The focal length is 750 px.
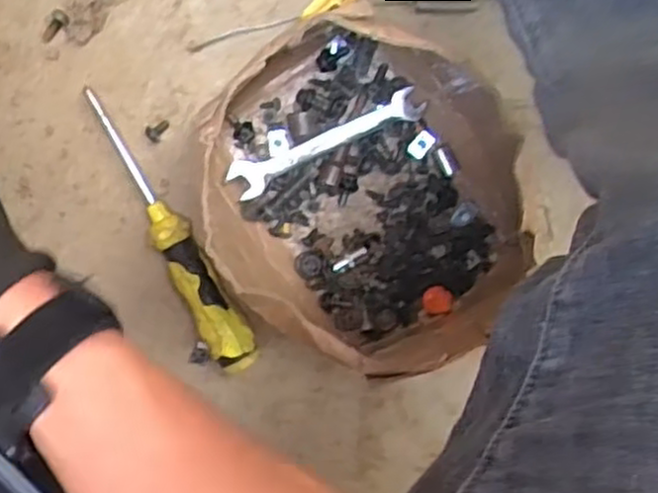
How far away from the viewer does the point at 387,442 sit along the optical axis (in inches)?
20.66

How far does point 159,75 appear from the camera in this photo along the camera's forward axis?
1.593 feet

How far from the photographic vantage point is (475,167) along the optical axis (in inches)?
19.13

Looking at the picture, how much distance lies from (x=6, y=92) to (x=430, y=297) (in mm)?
308

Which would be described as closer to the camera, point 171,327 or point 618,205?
point 618,205

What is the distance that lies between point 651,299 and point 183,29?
1.156 ft

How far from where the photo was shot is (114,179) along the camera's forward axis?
19.41 inches

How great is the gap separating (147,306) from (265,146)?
0.441ft

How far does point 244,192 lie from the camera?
0.48 m

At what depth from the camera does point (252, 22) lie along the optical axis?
488 mm

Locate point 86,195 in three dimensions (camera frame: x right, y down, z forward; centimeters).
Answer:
(-16.1, -3.4, 49.3)

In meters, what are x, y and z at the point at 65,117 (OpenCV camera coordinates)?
(-0.171, -0.084, 0.483)

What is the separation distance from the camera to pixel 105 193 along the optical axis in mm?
494

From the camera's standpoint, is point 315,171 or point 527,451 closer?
point 527,451

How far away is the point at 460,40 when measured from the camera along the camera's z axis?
490mm

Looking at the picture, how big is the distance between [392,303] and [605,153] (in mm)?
246

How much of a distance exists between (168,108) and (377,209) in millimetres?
152

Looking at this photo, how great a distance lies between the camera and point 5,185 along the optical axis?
48.3 centimetres

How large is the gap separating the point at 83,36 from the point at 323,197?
0.18 m

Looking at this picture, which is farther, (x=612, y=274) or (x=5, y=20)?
(x=5, y=20)

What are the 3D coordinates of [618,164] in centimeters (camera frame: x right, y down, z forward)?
(9.9, -2.8, 26.2)
